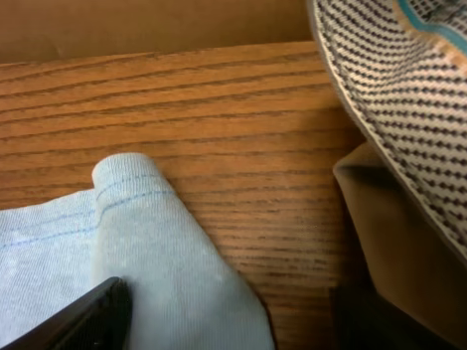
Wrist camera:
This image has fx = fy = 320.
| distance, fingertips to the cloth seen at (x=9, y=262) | 87 millimeters |
